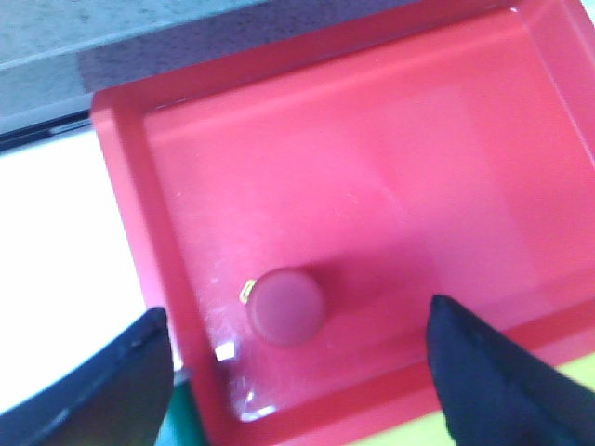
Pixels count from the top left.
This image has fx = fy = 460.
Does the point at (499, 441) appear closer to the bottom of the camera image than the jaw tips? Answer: yes
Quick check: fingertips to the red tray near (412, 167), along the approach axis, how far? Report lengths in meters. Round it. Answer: 0.21 m
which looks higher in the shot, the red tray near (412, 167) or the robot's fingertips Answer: the red tray near (412, 167)
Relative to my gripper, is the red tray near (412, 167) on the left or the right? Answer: right
